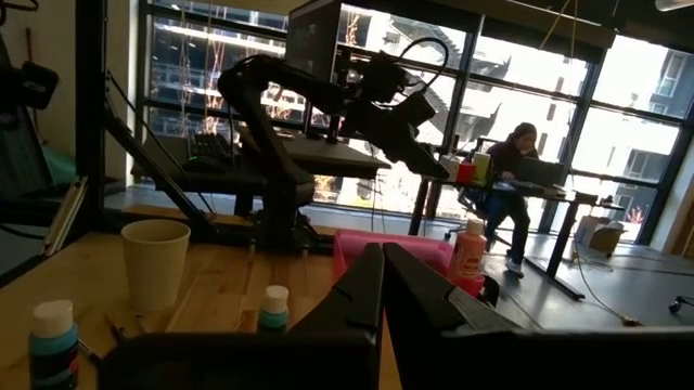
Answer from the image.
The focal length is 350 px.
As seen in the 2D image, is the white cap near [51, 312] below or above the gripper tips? below
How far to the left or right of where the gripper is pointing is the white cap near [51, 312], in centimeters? left: 27.0 cm
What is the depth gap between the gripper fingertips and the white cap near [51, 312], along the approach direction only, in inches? 5.9 in
